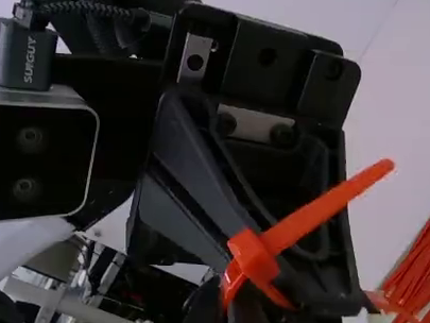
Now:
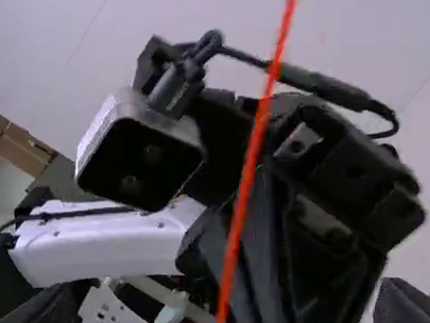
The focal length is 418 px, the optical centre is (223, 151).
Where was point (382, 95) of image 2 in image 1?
hidden
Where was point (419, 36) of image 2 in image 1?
[339, 30]
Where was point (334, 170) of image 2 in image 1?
moved
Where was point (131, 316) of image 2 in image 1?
out of view
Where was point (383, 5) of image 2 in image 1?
[300, 4]
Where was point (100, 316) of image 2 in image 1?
out of view
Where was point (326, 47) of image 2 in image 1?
hidden
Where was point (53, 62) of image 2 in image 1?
out of view
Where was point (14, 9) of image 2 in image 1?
out of view
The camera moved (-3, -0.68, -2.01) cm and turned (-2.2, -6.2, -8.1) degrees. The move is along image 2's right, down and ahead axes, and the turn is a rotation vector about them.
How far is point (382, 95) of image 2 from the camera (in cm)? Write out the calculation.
In image 1: hidden, so can't triangulate
Estimated depth: about 84.3 cm
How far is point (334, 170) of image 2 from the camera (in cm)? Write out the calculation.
In image 1: it moved, so can't triangulate
Estimated depth: about 17.3 cm
